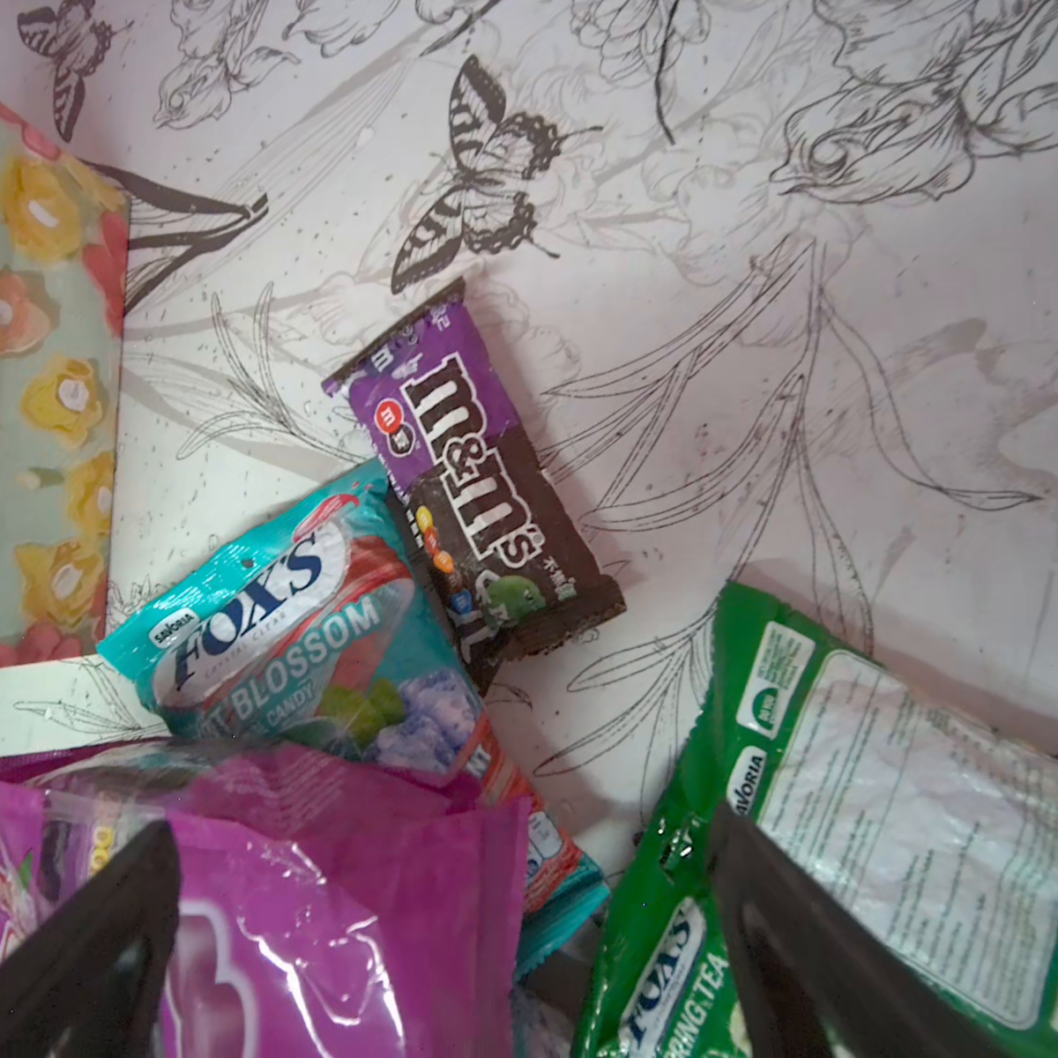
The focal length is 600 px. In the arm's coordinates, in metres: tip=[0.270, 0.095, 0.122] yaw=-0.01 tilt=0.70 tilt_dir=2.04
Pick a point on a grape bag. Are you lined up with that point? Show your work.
Grape bag: at (297, 897)
Where the gripper would land if lowered vertically: (571, 727)
Error right in the picture ≈ -0.039 m
Error up in the picture ≈ -0.017 m
Picture right, in the arm's axes = (cos(yaw), sin(yaw)) = (cos(-0.01), sin(-0.01)) = (1.000, -0.010)
Picture up, in the arm's axes = (-sin(yaw), cos(yaw)) = (0.010, 1.000)
Move = error right × picture right + error up × picture up = -0.039 × (1.000, -0.010) + (-0.017) × (0.010, 1.000) = (-0.039, -0.017) m
Goal = tip + move = (0.270, 0.095) + (-0.039, -0.017) = (0.231, 0.078) m
Distance to move = √((-0.039)² + (-0.017)²) = 0.043 m
Lined up (within 0.02 m)? 0.043 ≥ 0.02, so no
